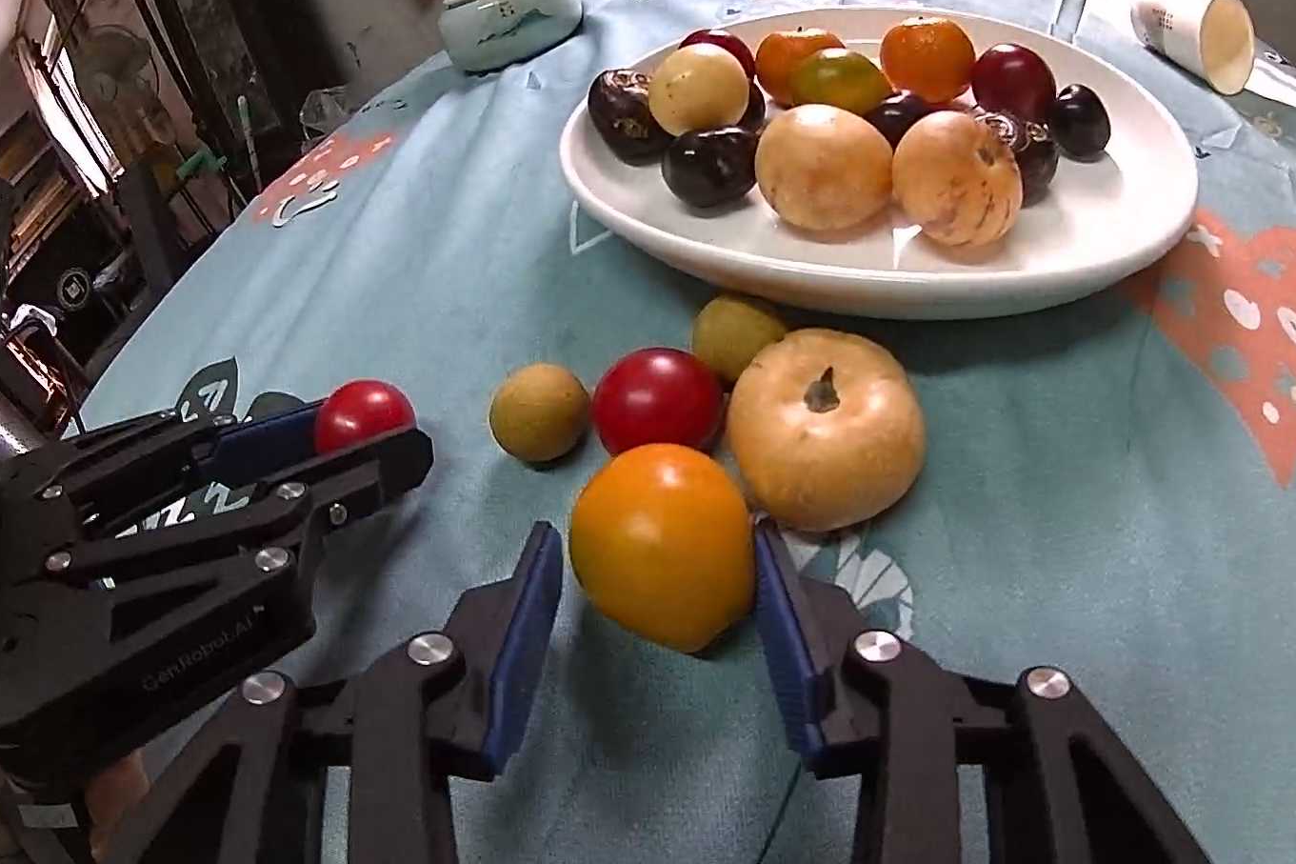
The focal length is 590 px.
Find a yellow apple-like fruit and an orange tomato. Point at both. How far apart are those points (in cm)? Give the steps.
Yellow apple-like fruit: at (824, 428), depth ~ 11.4 cm
Orange tomato: at (659, 545), depth ~ 10.4 cm
Gap in the image plane ~ 3.9 cm
Depth gap = 11.4 - 10.4 = 1.0 cm
Straight-line distance = sqrt(gap in the image plane**2 + depth gap**2) = sqrt(3.9**2 + 1.0**2) = 4.0 cm
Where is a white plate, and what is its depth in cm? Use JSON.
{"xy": [1129, 215], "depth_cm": 14.8}
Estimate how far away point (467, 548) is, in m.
0.148
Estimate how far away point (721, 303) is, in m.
0.154
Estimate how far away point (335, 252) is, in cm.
28.7
